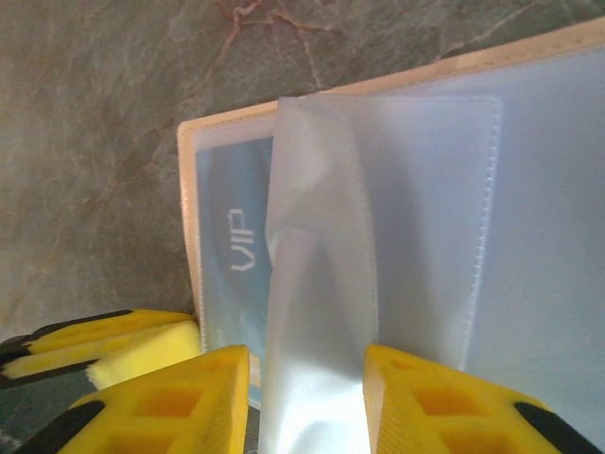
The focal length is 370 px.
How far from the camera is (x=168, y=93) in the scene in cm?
16.6

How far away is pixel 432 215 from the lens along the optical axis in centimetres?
8.7

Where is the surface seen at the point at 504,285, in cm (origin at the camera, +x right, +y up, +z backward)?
(4.3, -1.3, -8.0)

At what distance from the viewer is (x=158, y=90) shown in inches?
6.74

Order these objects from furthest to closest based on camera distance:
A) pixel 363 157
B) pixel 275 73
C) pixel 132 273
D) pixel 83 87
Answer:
pixel 83 87
pixel 132 273
pixel 275 73
pixel 363 157

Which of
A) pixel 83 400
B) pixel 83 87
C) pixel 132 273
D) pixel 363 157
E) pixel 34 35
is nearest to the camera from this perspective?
pixel 83 400

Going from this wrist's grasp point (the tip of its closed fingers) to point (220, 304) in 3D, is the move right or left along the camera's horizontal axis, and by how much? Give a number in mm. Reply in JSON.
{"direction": "left", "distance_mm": 31}

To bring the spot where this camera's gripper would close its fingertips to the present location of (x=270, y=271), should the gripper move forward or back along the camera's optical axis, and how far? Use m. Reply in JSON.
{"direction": "forward", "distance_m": 0.022}

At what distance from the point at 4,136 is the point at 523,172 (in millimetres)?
451

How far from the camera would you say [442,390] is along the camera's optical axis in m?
0.071

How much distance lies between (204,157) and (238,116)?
0.019 m

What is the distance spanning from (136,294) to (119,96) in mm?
106

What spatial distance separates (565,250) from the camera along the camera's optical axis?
7.3 centimetres

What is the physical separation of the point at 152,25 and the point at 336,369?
0.170m

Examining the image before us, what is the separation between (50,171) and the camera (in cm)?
27.7

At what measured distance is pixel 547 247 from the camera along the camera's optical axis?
75 millimetres

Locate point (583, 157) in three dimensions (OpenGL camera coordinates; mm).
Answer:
(53, 13, -70)

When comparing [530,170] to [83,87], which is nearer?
[530,170]

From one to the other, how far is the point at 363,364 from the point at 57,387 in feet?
0.307

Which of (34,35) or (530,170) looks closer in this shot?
(530,170)

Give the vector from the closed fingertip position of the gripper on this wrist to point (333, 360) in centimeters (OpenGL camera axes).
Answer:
(0.7, -0.4, -1.1)

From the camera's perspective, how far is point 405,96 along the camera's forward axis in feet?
0.290

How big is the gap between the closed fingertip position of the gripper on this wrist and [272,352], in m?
0.020

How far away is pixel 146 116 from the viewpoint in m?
0.180

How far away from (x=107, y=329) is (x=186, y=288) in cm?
3.5

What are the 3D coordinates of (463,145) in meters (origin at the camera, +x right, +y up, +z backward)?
(0.035, 0.017, -0.081)

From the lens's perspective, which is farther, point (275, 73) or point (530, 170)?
point (275, 73)
